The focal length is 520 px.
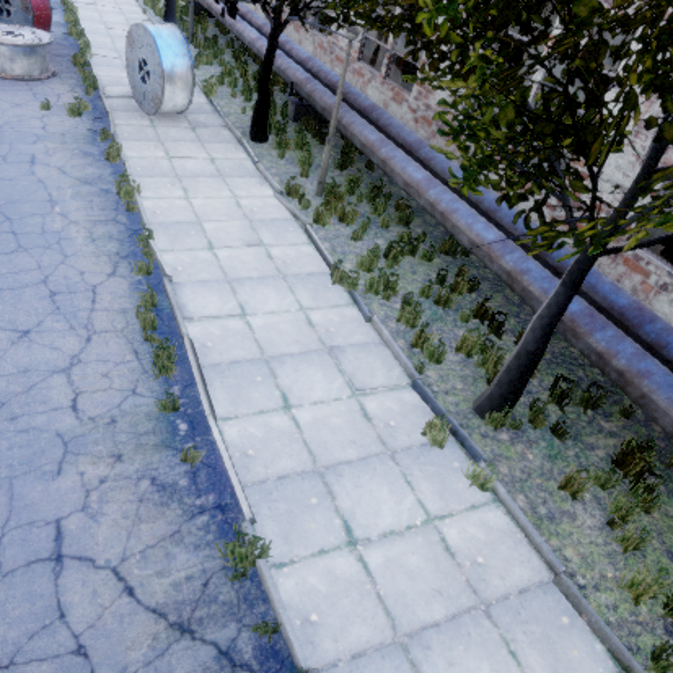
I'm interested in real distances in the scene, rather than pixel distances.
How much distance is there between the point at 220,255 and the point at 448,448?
5224 mm

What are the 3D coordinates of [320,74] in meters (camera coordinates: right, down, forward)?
(-0.55, -7.87, 16.06)

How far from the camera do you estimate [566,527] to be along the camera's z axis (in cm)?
635

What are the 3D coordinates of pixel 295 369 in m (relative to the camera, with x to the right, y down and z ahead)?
(-0.61, 0.48, 7.45)

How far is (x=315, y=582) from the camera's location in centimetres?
510

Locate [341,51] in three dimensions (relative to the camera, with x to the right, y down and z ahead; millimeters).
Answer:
(102, -10244, 19324)

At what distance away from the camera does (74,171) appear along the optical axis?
34.8 feet

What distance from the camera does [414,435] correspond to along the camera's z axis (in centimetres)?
695

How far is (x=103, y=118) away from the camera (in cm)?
1312

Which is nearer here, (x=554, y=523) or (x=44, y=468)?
(x=44, y=468)

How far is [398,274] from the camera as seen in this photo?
9.37m

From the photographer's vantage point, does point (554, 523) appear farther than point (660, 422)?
No

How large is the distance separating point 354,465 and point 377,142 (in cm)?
819

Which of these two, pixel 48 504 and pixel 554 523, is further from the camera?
pixel 554 523

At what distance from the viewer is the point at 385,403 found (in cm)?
731

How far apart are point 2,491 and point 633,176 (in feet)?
37.4

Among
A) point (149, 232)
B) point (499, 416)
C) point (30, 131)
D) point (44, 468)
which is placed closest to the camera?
point (44, 468)

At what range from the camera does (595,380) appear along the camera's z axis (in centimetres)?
880

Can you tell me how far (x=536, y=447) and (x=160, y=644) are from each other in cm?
531

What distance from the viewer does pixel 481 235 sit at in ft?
30.7

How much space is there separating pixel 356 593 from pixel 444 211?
7.22 m

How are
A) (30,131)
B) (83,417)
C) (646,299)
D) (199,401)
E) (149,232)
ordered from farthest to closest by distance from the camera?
1. (30,131)
2. (646,299)
3. (149,232)
4. (199,401)
5. (83,417)

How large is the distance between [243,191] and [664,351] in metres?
8.39
